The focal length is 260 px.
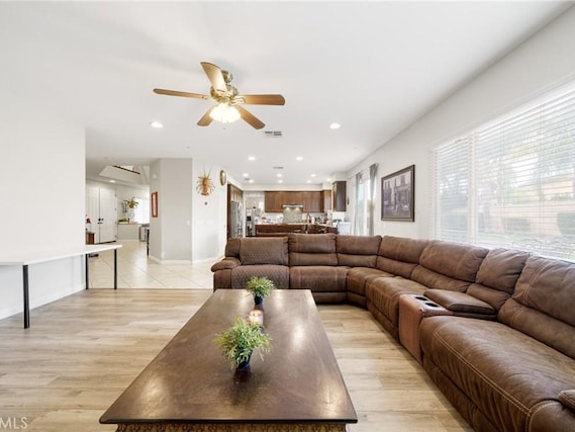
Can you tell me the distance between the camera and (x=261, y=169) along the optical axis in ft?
27.2

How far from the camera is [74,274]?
4.21 m

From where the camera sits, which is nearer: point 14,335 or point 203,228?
point 14,335

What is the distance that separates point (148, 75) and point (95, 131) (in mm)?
2577

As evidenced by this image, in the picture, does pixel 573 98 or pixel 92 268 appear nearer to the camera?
pixel 573 98

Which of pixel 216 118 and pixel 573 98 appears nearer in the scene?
pixel 573 98

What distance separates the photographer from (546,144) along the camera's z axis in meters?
2.19

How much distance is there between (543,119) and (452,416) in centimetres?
243

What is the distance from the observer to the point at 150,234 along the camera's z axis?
717cm

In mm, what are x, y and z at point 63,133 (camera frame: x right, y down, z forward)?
(-3330, -1230, 3871)

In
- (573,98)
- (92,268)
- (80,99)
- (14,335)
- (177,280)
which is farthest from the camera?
(92,268)

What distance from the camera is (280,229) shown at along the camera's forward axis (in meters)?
9.16

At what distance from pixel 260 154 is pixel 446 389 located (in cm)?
551

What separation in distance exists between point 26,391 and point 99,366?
0.42 meters

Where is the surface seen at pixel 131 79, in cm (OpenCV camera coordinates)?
(-169, -148, 283)

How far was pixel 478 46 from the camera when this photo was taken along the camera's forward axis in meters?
2.31

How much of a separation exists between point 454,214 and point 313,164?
455 cm

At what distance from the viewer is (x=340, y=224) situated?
731 cm

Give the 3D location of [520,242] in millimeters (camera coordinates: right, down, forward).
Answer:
(2184, 246, 2447)

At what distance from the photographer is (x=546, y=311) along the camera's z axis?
170 centimetres

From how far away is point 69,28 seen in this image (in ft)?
6.84

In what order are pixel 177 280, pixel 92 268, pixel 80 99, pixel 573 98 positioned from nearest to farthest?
1. pixel 573 98
2. pixel 80 99
3. pixel 177 280
4. pixel 92 268

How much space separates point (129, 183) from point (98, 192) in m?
1.25
